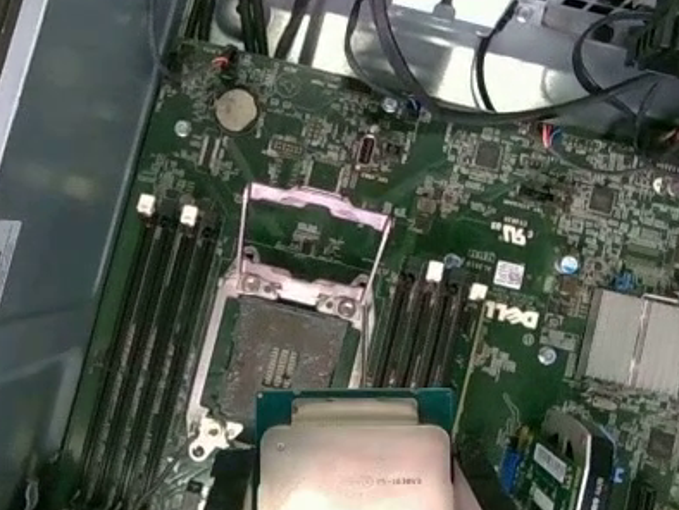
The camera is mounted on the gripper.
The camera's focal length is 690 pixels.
the cpu cover at (314, 231) distance from the black square socket at (280, 360) (meters) ... 0.063
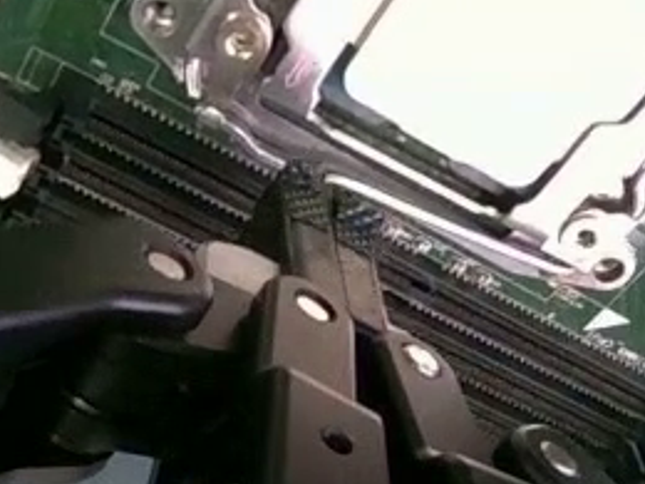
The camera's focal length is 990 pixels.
the surface at (393, 380) distance from the surface at (28, 343) (meters) ... 0.044
